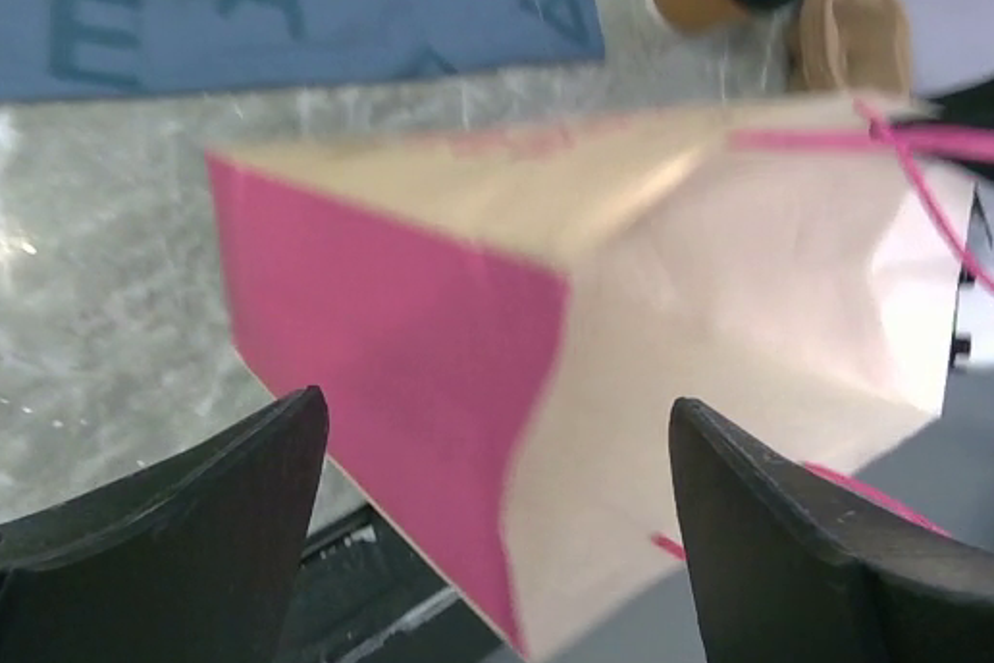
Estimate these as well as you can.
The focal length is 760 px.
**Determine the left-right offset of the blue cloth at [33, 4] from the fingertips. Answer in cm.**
24.6 cm left

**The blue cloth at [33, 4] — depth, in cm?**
37.7 cm

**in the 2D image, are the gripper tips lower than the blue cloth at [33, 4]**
yes

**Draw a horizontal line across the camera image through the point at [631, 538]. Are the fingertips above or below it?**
above

